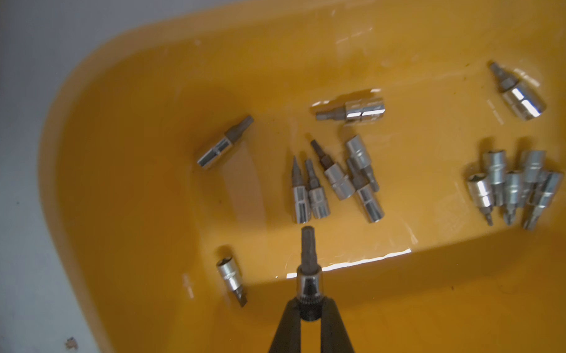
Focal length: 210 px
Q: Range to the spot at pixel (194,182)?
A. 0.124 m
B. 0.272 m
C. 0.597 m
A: A
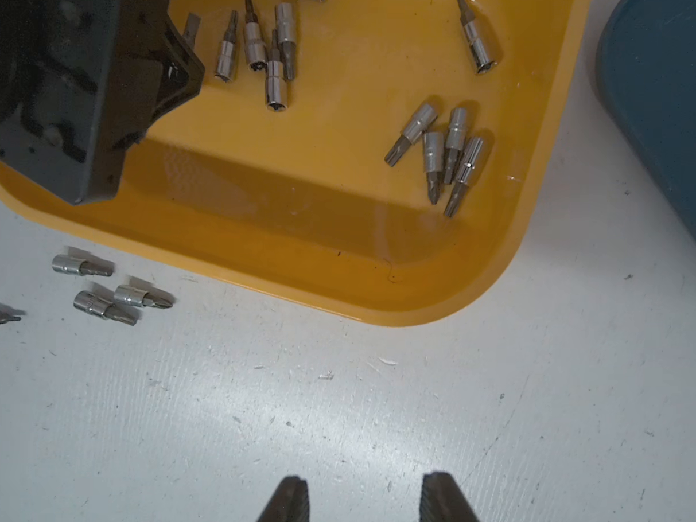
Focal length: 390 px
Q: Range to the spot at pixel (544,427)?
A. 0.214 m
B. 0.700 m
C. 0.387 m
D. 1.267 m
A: A
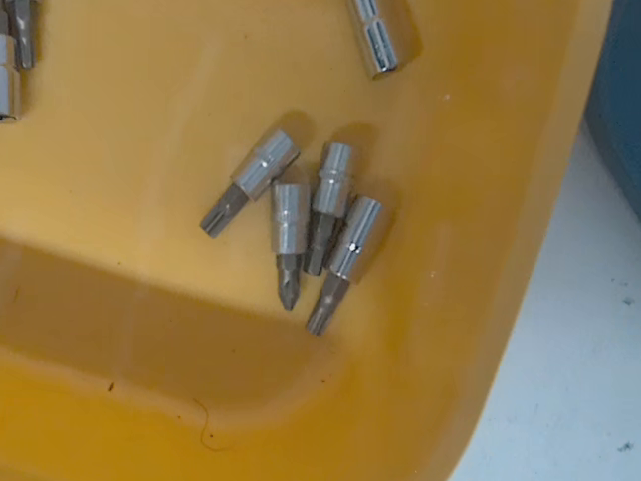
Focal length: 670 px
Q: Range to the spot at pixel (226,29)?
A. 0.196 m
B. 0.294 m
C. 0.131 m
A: A
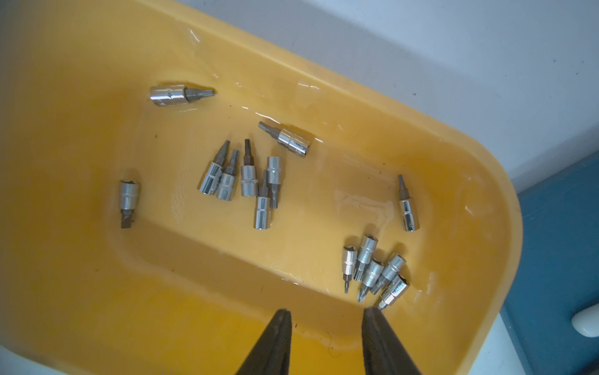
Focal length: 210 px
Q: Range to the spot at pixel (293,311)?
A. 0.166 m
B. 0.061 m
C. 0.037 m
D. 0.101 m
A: A
